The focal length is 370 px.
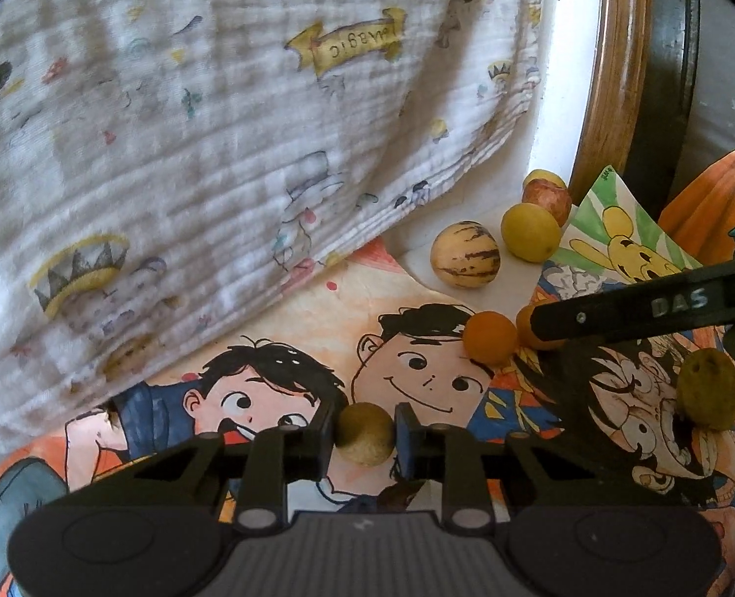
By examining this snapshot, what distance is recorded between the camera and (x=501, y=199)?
0.427 meters

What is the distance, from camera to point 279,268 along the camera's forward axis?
177 mm

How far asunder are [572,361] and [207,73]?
259mm

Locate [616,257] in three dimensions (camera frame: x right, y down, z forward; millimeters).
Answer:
(308, -56, 374)

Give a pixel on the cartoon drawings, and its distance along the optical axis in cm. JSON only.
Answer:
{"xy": [273, 386], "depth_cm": 18.1}

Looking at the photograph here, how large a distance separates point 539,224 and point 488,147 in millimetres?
85

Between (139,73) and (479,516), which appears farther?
(139,73)

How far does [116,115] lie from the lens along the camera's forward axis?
8.2 cm

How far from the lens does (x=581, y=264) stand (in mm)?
332

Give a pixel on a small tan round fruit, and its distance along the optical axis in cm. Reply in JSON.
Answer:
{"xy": [364, 434], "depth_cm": 13.1}

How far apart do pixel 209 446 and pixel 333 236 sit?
14.1cm

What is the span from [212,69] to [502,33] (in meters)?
0.249

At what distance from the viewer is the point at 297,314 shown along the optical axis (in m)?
0.218

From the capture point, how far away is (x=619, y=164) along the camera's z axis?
0.404 meters

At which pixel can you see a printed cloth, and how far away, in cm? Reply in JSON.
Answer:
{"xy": [189, 155], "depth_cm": 10.9}

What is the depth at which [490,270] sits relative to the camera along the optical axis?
259 millimetres

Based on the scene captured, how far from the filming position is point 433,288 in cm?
27.4

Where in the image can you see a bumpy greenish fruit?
[711,389]

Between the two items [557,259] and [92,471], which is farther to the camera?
[557,259]

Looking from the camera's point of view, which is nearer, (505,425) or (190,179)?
(190,179)

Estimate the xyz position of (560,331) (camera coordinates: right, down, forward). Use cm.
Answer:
(9.3, 1.5, 15.9)
